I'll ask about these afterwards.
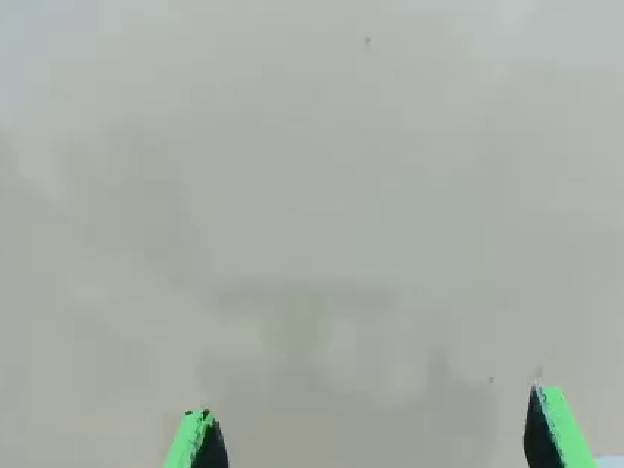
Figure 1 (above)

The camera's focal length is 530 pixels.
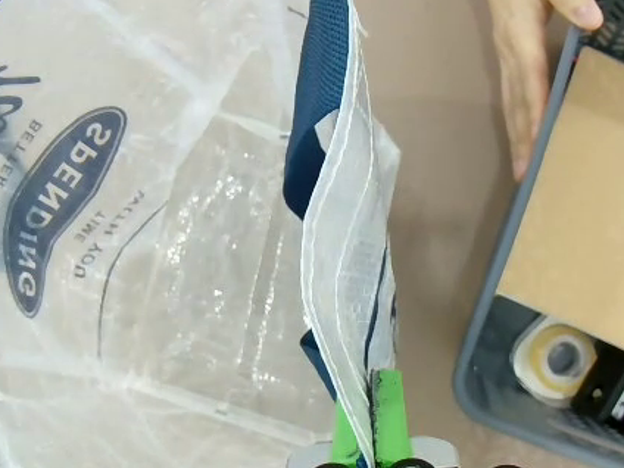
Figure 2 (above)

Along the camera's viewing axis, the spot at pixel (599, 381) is 13.0 inches out.
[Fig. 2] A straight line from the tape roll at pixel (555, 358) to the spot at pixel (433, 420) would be 4.0 inches long.
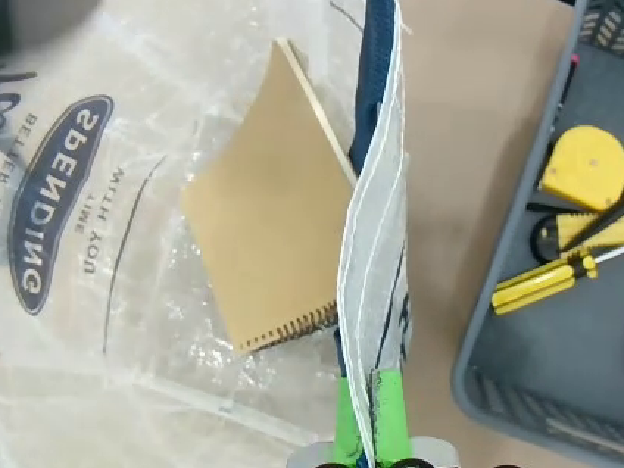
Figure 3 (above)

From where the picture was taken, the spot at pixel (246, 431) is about 14.0 inches away.
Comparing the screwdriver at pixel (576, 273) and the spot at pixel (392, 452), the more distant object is the screwdriver at pixel (576, 273).
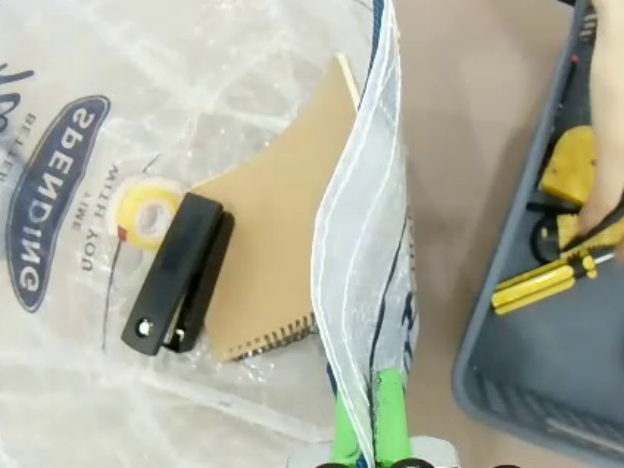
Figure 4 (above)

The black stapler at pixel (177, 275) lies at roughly 12.4 inches from the camera.
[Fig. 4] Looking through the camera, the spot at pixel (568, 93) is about 14.6 inches away.
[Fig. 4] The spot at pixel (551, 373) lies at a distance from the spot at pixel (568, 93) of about 8.5 inches.
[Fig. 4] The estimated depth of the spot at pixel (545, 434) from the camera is 10.6 inches.
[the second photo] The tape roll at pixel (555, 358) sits 14.1 inches from the camera.
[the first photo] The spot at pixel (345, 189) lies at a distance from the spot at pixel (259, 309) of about 2.8 inches.
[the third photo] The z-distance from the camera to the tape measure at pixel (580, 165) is 13.6 inches.
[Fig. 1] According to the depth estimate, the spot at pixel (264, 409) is 9.2 inches from the camera.
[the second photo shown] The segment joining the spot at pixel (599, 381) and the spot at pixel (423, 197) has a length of 7.6 inches.
